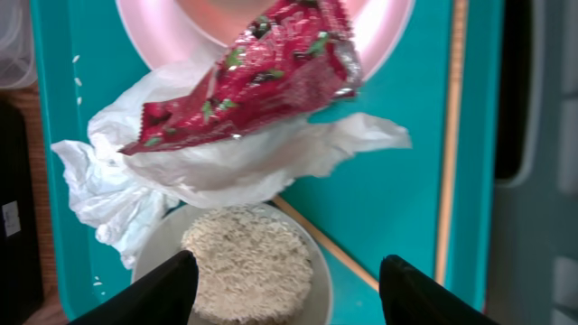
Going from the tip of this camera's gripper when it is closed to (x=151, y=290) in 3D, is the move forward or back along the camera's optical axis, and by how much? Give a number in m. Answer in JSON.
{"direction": "back", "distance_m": 0.028}

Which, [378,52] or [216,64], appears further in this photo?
[378,52]

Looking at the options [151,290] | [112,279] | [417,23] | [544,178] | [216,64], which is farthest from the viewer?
[112,279]

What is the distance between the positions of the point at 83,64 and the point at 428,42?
0.794ft

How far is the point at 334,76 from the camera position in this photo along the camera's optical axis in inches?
5.60

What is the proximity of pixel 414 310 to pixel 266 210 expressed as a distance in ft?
0.47

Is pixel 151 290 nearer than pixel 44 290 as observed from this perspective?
Yes

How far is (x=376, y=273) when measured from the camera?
216 millimetres

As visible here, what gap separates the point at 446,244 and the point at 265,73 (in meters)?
0.17

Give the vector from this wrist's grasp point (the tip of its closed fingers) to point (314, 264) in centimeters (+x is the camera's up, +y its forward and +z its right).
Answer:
(-3.4, 10.1, 1.8)

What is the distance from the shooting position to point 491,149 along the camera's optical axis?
0.19 m

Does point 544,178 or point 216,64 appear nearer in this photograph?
point 216,64

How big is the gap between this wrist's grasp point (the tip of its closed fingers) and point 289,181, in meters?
0.06

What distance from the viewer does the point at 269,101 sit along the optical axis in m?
0.15

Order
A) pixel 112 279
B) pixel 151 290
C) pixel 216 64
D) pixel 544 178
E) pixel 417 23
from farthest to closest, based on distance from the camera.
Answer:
pixel 112 279 > pixel 417 23 > pixel 544 178 > pixel 216 64 > pixel 151 290

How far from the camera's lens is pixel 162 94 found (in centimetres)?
18.0

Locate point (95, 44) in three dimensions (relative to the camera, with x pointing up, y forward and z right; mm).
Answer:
(84, 206, -138)

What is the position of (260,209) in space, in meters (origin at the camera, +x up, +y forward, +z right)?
(-0.033, 0.208, -0.021)

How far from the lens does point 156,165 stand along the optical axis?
0.17m

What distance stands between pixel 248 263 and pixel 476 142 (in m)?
0.17

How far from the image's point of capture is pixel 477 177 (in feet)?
0.64

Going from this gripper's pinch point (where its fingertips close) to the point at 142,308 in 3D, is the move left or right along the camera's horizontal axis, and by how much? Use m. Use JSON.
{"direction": "left", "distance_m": 0.031}

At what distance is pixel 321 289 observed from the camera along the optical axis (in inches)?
7.23

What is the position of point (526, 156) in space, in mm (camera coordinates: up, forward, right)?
(4, 175, 143)

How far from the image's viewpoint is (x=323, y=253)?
21.5 cm

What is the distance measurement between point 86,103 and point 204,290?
15.9 cm

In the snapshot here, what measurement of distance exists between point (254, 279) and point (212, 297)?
3.3 cm
